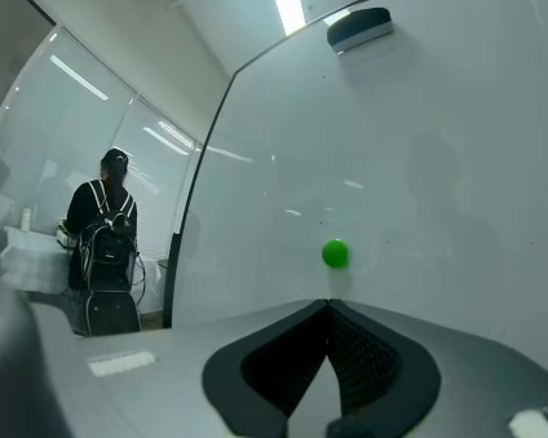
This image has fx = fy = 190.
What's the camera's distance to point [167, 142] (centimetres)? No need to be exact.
255 cm
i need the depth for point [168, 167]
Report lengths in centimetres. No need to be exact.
260 cm
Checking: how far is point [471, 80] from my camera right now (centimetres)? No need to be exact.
11 cm
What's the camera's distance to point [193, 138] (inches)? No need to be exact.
114 in
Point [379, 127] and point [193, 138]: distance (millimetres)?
3233 mm
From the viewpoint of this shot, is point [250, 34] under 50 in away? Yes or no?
no
